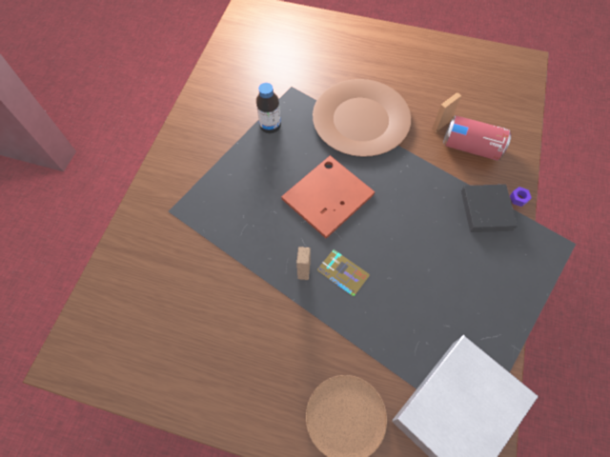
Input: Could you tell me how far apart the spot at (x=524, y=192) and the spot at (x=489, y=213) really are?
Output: around 4.0 in
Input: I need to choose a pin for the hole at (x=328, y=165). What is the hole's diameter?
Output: around 0.8 in
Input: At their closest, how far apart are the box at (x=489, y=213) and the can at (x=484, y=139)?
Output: around 2.3 in
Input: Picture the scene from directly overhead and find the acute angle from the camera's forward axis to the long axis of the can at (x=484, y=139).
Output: around 68 deg
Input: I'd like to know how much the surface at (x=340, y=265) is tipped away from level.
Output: around 0 deg
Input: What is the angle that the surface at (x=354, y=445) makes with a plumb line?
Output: around 90 deg
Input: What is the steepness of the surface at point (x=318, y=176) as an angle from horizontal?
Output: around 0 deg
